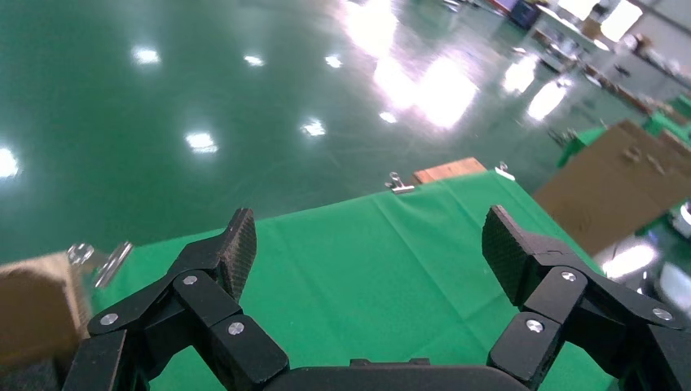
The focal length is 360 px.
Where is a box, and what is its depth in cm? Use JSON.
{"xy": [622, 182], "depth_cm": 171.3}
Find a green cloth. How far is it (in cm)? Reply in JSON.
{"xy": [372, 285], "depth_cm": 69.2}
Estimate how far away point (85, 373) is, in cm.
7.7
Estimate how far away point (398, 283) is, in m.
0.722
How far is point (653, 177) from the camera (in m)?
1.618
